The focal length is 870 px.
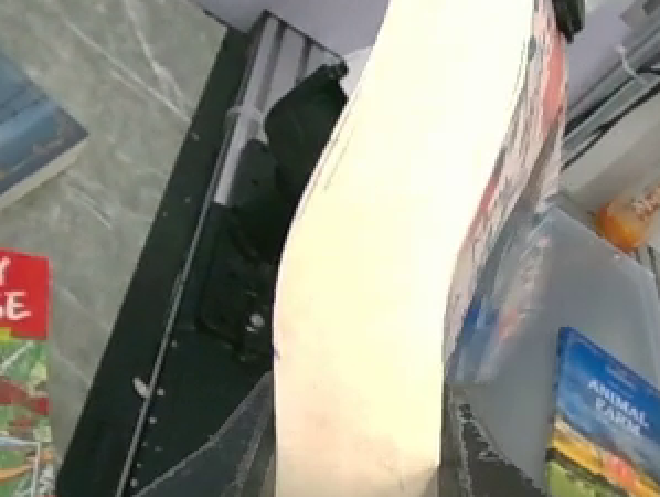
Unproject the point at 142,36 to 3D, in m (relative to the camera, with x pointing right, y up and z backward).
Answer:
(-0.149, 0.170, -0.722)

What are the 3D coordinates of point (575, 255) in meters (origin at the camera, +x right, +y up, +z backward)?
(0.270, -0.008, -0.933)

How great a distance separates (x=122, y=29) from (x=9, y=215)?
229 millimetres

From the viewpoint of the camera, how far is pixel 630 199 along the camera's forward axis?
977mm

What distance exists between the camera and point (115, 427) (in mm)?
500

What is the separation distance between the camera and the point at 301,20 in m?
0.845

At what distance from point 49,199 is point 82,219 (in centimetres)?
2.3

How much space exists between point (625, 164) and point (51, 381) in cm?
70.8

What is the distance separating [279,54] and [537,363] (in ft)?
1.208

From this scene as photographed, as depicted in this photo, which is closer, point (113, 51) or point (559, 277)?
point (113, 51)

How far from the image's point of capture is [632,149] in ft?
3.141

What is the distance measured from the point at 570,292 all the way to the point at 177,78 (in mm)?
443

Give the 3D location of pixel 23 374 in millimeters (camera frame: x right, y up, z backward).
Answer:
(-153, -64, -445)

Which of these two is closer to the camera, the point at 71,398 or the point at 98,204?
the point at 71,398

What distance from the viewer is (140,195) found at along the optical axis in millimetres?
614

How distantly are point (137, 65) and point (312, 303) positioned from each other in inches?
24.03

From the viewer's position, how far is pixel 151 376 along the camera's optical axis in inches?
21.00

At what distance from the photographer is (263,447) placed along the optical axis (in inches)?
4.31

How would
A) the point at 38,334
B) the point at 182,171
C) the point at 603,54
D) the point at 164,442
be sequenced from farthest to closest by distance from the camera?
the point at 603,54 → the point at 182,171 → the point at 164,442 → the point at 38,334

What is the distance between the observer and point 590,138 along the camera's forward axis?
84.8cm

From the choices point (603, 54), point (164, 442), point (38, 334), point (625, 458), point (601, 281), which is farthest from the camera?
point (601, 281)

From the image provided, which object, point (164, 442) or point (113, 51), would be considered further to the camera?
point (113, 51)

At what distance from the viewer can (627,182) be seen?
97.9 cm
